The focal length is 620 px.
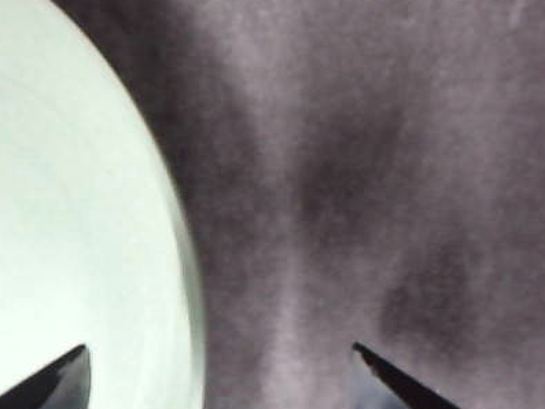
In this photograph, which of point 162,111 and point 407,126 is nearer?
point 407,126

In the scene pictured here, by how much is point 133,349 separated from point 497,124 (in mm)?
106

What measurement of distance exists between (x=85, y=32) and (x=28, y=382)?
0.108 metres

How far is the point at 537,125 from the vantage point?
137 millimetres

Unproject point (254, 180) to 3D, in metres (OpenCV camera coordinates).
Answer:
(-0.005, -0.006, 0.159)

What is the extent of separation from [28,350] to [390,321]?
0.107 metres

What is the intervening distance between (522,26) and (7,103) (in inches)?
5.25

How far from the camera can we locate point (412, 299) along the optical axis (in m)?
0.146

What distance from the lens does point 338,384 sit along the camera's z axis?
0.504 feet

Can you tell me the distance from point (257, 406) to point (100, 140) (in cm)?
8.2

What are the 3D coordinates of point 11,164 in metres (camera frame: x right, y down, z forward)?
(-0.076, -0.012, 0.176)

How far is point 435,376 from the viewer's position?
14.5 cm

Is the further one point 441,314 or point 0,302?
point 0,302

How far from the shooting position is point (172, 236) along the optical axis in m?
0.157

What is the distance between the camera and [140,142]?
157 mm

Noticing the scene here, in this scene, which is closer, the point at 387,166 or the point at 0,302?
the point at 387,166

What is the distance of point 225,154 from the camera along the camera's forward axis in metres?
0.162

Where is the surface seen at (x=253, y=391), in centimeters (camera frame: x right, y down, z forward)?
(-0.5, 5.0, 16.3)

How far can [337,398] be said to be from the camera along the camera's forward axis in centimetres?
15.4

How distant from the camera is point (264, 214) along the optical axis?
15.9cm
